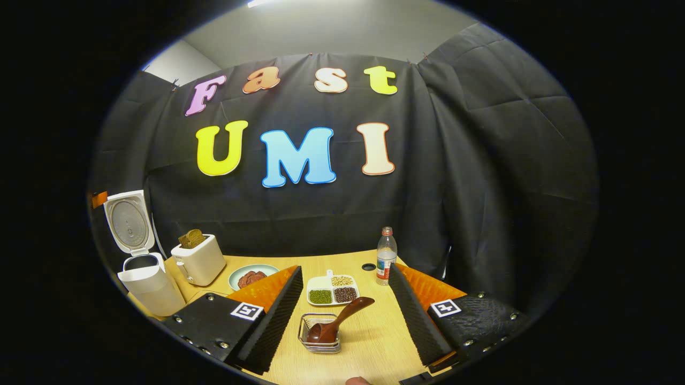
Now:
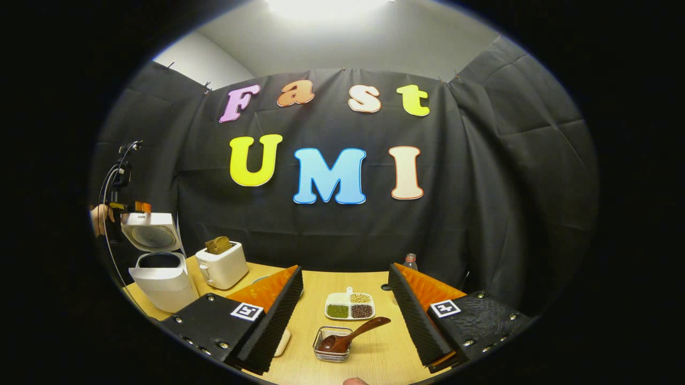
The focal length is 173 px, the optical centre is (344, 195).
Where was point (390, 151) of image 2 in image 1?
[358, 128]
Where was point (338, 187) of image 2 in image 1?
[307, 167]
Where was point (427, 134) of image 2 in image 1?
[395, 111]
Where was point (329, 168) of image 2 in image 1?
[297, 148]
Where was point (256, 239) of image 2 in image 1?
[229, 230]
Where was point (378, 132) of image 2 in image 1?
[345, 111]
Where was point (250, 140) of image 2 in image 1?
[216, 129]
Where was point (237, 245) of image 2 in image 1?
[210, 237]
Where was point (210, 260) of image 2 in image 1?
[184, 256]
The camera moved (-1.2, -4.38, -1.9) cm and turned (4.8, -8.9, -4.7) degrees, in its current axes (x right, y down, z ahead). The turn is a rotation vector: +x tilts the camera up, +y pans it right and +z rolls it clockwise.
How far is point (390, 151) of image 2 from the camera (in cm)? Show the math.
Same point in image 1: (358, 128)
Lens distortion: too large to triangulate
Estimated depth ≈ 81.3 cm
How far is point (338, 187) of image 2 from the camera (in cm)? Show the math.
Same point in image 1: (307, 167)
Lens distortion: small
Corrected for the turn = (307, 167) rotated by (-4.8, 8.9, 4.7) degrees = (336, 180)
Parallax in y = 180 - 187 = -7 px, too small to triangulate
Estimated depth ≈ 81.5 cm
